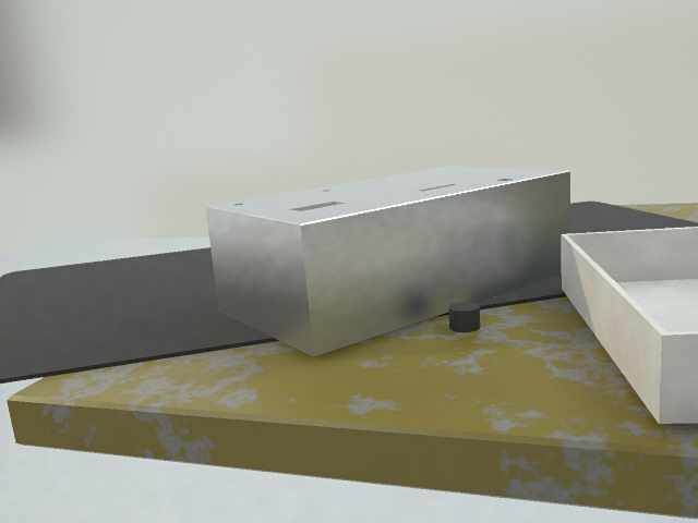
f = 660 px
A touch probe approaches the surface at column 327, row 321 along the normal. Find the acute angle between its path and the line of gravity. 90 degrees
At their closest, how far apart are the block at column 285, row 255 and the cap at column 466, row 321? 0.5 inches
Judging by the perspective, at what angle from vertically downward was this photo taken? 77 degrees
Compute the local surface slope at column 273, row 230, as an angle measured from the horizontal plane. 90 degrees
